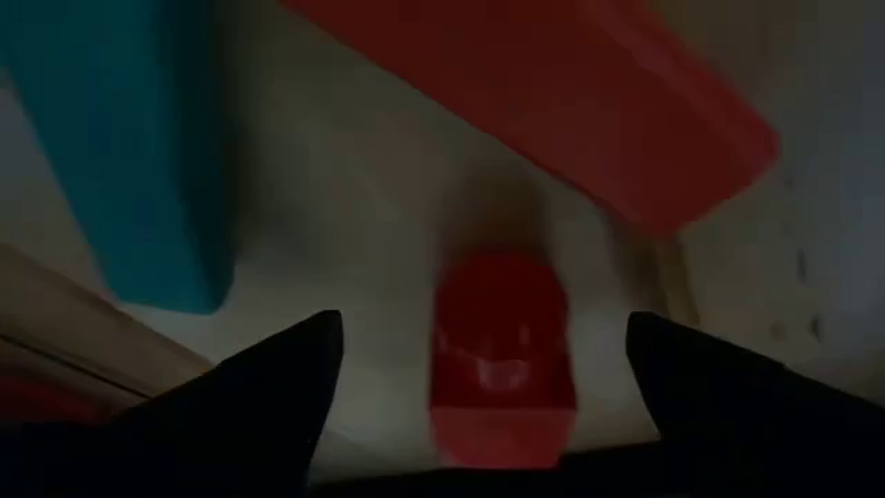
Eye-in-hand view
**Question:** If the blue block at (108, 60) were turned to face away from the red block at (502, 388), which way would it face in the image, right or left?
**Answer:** left

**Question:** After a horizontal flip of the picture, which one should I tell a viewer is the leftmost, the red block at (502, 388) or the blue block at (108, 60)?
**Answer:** the red block

